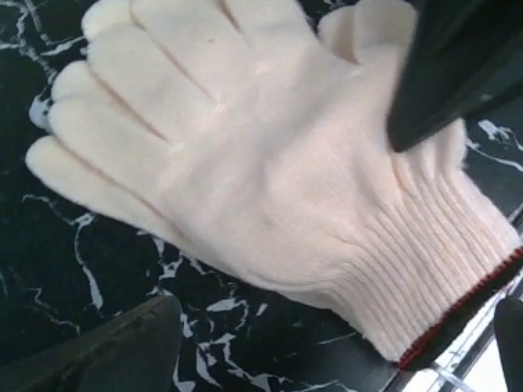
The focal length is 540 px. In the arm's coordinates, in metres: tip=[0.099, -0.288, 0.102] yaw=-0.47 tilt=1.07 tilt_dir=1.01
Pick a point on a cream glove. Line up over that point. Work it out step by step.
Cream glove: pixel (219, 128)
Where the gripper would land: (305, 325)
Error right in the picture ~ -0.040 m
Error up in the picture ~ 0.082 m
Picture right, in the arm's axes = (cos(yaw), sin(yaw)) = (cos(-0.47), sin(-0.47)) = (0.892, -0.453)
Picture up, in the arm's axes = (-sin(yaw), cos(yaw)) = (0.453, 0.892)
Move = error right * picture right + error up * picture up = -0.040 * (0.892, -0.453) + 0.082 * (0.453, 0.892) = (0.001, 0.091) m
Target = tip + move = (0.099, -0.288) + (0.001, 0.091) = (0.100, -0.197) m
Length of the move = sqrt(0.001**2 + 0.091**2) = 0.091 m
Lined up before the move (within 0.02 m)? 0.091 >= 0.02, so no
